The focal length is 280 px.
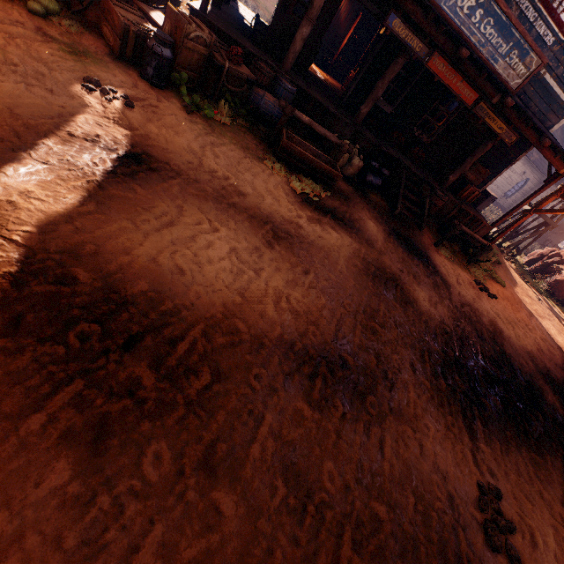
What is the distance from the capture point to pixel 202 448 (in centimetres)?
197

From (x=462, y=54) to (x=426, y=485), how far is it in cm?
891

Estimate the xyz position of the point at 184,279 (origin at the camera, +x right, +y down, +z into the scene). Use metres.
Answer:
(-0.96, -0.02, 2.79)

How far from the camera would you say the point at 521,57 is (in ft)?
23.3

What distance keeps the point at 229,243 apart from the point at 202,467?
7.76 feet

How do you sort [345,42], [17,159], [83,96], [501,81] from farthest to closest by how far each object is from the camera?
1. [345,42]
2. [501,81]
3. [83,96]
4. [17,159]

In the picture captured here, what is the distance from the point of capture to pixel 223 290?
2.96 m

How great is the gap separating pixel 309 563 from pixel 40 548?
156 centimetres

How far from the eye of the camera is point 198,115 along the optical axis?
537cm

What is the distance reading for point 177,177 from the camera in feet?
12.4

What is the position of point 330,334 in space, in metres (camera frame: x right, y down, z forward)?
(0.59, 0.64, 3.46)

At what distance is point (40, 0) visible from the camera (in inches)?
175

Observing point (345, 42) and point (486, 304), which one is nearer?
point (486, 304)

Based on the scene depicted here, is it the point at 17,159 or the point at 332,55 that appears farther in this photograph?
the point at 332,55

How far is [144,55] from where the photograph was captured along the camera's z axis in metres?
4.93

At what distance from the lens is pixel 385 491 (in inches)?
99.3

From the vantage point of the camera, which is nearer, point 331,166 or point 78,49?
point 78,49

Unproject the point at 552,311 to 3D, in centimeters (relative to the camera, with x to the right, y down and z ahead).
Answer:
(1182, 129, 1234)

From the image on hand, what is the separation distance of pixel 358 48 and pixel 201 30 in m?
13.2

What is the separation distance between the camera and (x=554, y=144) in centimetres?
837

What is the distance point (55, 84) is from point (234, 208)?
108 inches

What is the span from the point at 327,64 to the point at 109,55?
40.9ft

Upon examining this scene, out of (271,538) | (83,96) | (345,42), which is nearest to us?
(271,538)
